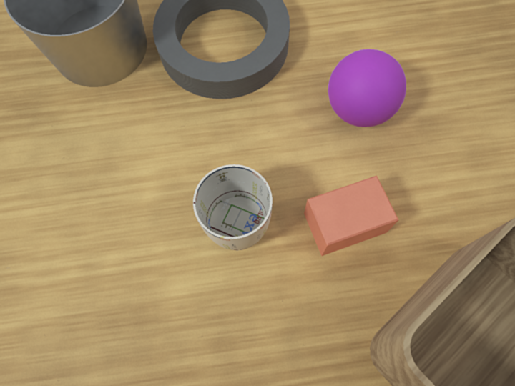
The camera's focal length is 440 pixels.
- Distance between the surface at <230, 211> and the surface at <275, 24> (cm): 16
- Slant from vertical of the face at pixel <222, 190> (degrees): 7
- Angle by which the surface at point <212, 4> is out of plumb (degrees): 0
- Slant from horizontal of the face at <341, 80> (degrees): 52
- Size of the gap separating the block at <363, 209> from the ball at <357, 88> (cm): 4
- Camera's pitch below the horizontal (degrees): 69
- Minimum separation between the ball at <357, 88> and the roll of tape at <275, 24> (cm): 5
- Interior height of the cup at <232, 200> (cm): 5
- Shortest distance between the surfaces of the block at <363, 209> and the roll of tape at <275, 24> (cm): 11
